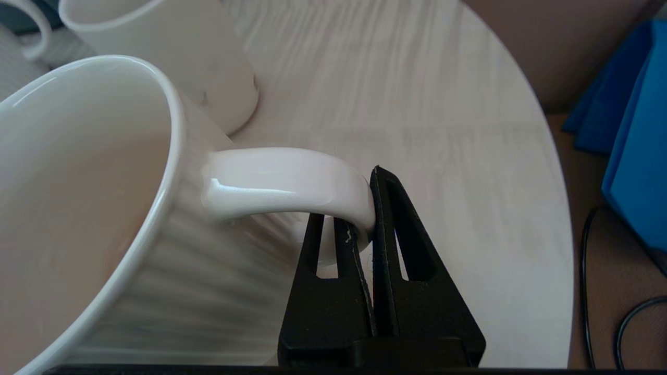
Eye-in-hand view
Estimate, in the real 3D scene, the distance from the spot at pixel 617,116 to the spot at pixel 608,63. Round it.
~0.07 metres
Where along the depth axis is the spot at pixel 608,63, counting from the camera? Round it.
~0.41 metres
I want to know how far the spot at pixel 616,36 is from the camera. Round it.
~0.43 metres
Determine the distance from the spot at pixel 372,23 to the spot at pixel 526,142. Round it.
~0.15 metres
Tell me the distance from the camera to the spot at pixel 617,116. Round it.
~0.43 metres
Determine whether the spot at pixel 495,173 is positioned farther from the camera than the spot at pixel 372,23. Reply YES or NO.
NO
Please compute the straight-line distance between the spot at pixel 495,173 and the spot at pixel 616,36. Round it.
~0.42 metres
